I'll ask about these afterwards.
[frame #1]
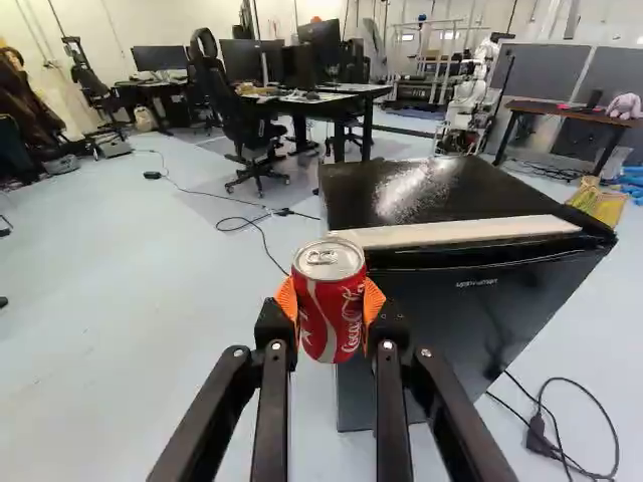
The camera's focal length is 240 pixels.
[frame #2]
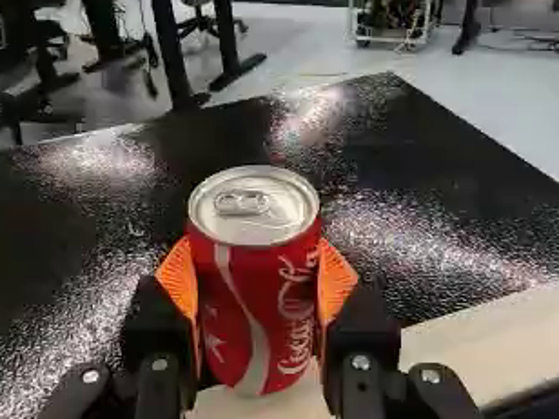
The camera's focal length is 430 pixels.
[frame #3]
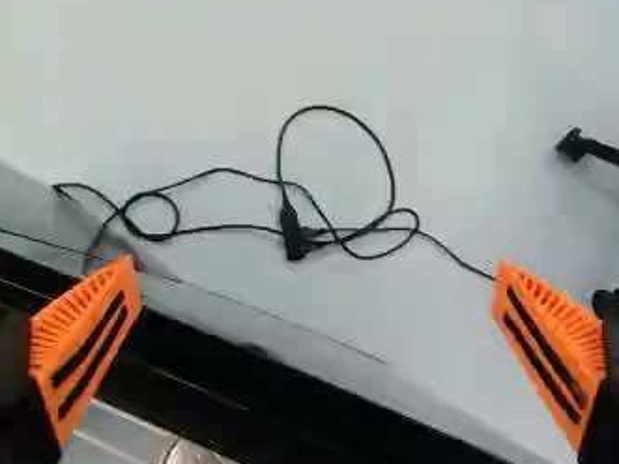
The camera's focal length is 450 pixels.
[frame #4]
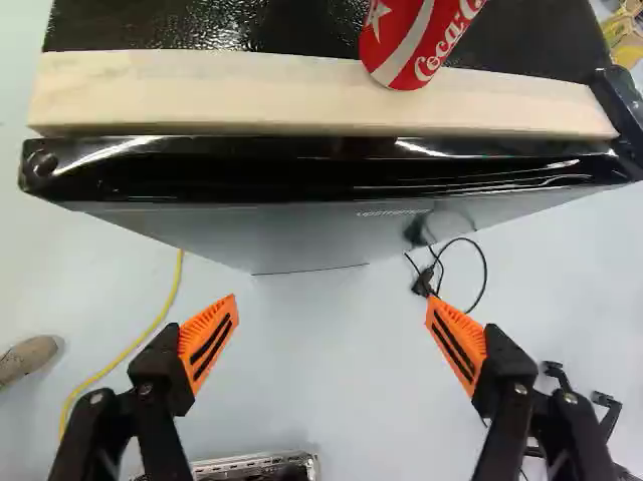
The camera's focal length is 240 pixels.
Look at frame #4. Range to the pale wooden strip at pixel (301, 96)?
I'd say 163 mm.
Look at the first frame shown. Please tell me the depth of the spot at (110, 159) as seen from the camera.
It's 3294 mm away.
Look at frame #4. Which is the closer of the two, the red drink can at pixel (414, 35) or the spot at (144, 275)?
The red drink can at pixel (414, 35) is nearer.
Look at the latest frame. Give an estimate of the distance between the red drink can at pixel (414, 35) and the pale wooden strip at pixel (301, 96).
Best guess: 75 mm.
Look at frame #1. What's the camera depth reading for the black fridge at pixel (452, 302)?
It's roughly 426 mm from the lens.
